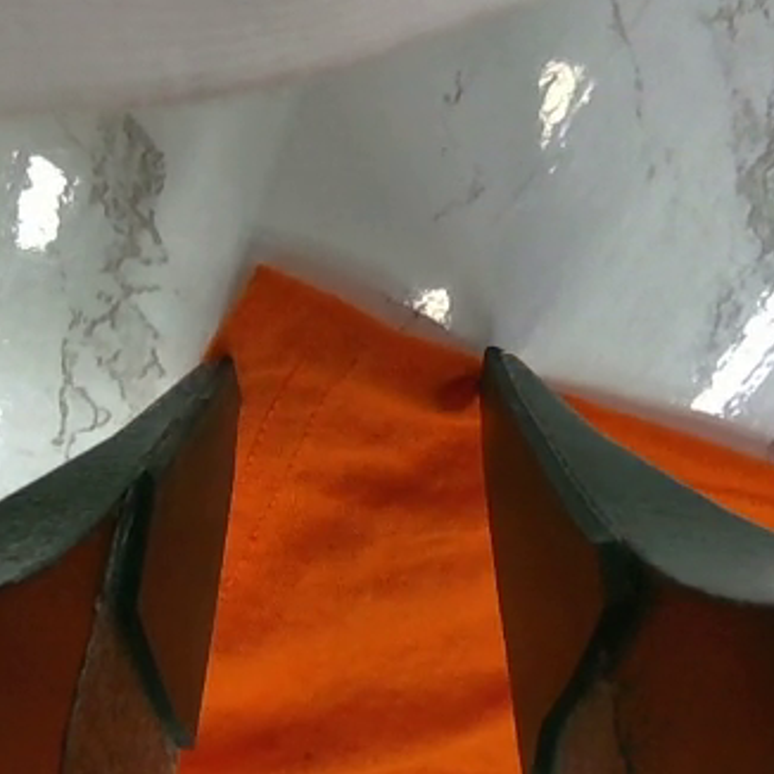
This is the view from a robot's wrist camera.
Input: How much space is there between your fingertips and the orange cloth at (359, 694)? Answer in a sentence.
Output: Distance is 80 millimetres.
